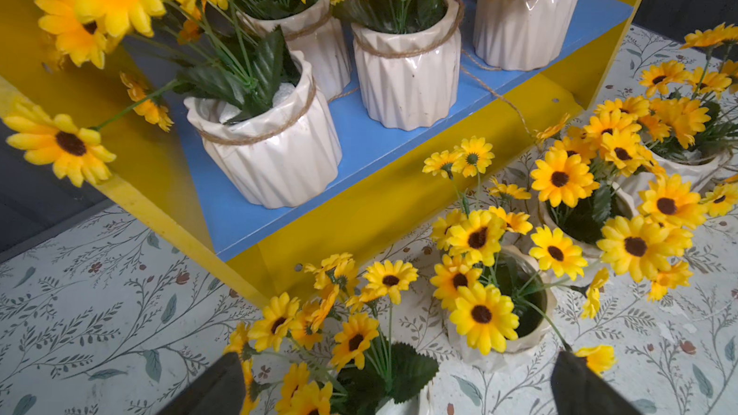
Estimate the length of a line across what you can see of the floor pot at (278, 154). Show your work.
True size: about 8.2 cm
Edge pixels: (215, 162), (330, 113)
Apparent size = sqrt((330 - 215)^2 + (162 - 113)^2) = 125 px
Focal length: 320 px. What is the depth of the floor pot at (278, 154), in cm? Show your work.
Distance = focal length * true size / apparent size = 320 * 8.2 / 125 = 21.0 cm
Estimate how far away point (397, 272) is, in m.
0.221
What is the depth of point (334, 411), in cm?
21.1
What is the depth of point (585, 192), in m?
0.232
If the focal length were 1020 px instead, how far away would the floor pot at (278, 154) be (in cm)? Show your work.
Distance = focal length * true size / apparent size = 1020 * 8.2 / 125 = 66.9 cm
